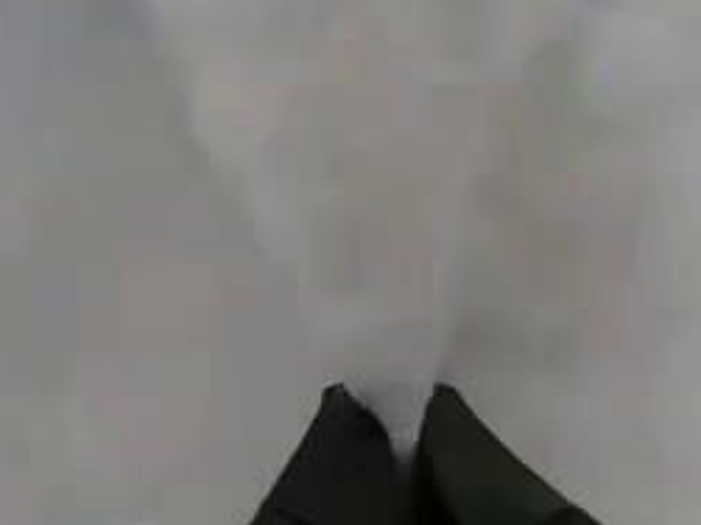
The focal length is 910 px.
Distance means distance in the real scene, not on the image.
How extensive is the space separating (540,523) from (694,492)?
90 millimetres

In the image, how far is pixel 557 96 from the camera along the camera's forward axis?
0.414 feet

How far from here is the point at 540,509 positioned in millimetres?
74

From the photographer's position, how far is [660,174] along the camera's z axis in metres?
0.129

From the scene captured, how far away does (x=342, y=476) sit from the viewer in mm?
79

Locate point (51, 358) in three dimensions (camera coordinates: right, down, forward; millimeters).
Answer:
(-50, 16, 148)

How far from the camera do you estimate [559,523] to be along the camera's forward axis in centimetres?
7.1

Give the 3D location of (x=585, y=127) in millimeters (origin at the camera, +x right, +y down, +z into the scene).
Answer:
(32, -19, 128)

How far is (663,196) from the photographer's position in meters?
0.131

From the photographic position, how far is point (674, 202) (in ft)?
0.429

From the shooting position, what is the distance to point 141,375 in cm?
14.9

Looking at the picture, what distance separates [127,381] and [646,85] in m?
0.092

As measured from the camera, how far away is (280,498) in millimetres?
74

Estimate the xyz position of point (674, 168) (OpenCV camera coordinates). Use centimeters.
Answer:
(4.5, -1.3, 12.8)

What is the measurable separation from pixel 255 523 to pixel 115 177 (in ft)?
0.273
